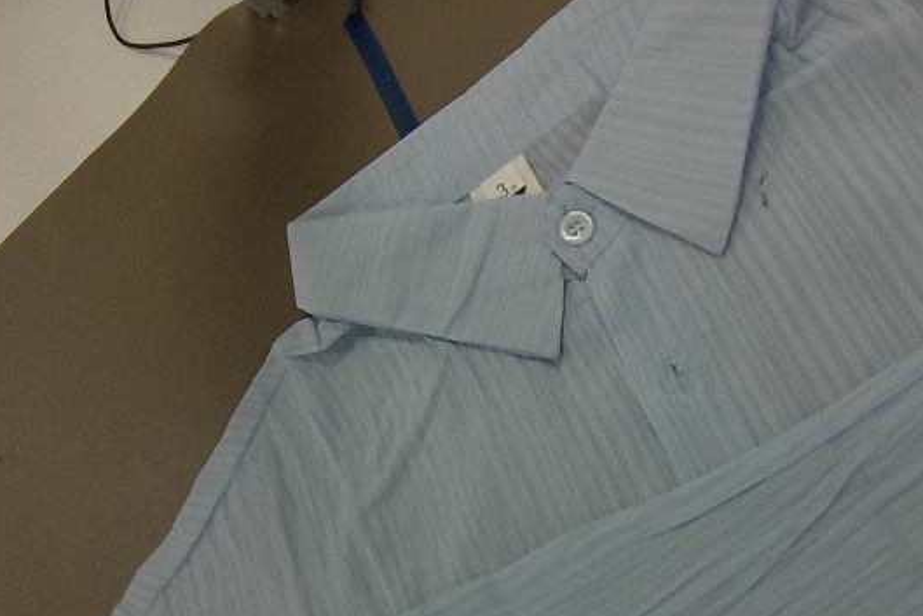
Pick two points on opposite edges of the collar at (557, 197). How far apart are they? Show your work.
Real span ≈ 17.0 cm
Endpoints: (390, 329), (771, 29)
Span in pixels = √((771 - 390)² + (329 - 29)²) = 485 px
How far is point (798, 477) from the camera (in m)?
0.240
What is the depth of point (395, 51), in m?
0.341
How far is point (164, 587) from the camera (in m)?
0.345
